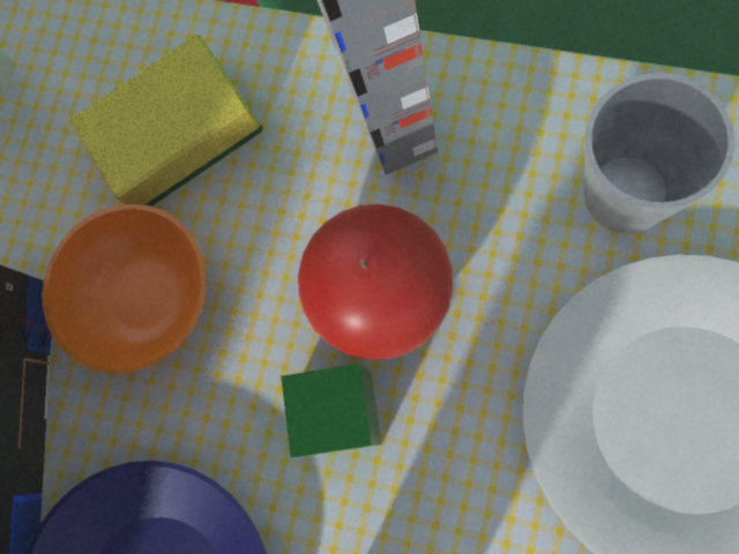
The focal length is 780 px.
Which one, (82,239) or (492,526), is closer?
(492,526)

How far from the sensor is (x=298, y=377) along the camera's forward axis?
40.5cm

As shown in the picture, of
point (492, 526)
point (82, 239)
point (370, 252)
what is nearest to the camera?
point (370, 252)

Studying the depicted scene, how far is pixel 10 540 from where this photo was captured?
1.384 feet

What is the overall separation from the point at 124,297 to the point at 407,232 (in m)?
0.19

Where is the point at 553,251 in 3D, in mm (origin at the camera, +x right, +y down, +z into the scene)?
(105, -15, 442)

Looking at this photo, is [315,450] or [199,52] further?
[199,52]

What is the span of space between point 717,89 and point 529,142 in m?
0.11

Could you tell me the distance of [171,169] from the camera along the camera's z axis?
1.499 ft

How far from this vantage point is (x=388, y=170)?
459 mm

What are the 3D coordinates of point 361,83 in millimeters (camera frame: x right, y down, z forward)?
(-3, -86, 348)

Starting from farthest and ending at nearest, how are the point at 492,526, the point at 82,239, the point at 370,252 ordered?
the point at 82,239, the point at 492,526, the point at 370,252

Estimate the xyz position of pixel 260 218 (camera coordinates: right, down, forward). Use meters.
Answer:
(-0.066, -0.035, 0.471)

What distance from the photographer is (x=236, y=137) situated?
46.9 centimetres

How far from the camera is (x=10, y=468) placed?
426mm

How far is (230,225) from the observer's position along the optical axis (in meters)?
0.47

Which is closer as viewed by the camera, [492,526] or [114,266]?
[492,526]

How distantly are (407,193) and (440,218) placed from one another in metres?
0.03

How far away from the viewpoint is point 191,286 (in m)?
0.46

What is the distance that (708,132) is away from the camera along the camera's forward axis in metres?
0.38

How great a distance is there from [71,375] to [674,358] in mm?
347

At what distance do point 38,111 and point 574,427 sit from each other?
387 millimetres

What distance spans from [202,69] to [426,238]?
0.578 feet
